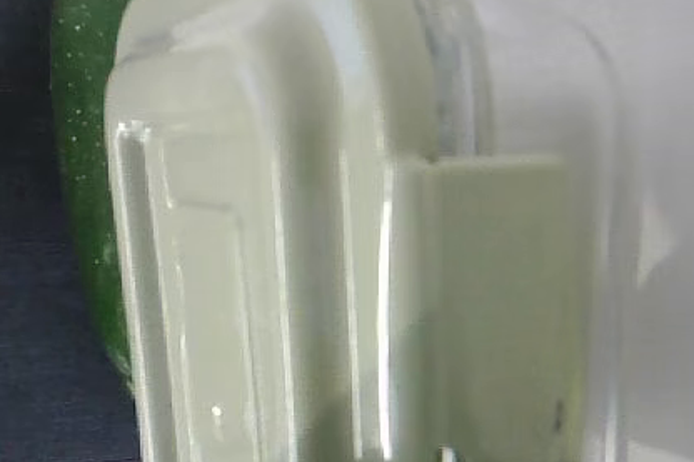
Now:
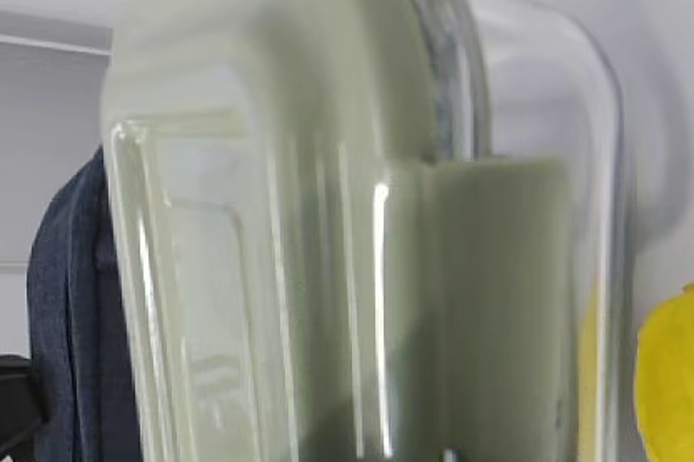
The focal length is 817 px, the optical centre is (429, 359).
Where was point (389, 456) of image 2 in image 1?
moved
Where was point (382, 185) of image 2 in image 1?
moved
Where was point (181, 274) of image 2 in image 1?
moved
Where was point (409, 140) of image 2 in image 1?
moved
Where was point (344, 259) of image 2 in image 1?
moved
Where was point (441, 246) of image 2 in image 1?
moved
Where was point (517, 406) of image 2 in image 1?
moved
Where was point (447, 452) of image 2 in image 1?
moved
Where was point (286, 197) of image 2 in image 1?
moved
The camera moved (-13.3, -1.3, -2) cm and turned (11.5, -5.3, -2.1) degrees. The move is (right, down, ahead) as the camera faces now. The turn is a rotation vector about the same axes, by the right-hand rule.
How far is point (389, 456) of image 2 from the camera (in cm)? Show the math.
In image 1: it moved, so can't triangulate
Estimated depth ≈ 9.7 cm
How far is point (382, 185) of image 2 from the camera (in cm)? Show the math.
In image 1: it moved, so can't triangulate
Estimated depth ≈ 8.9 cm
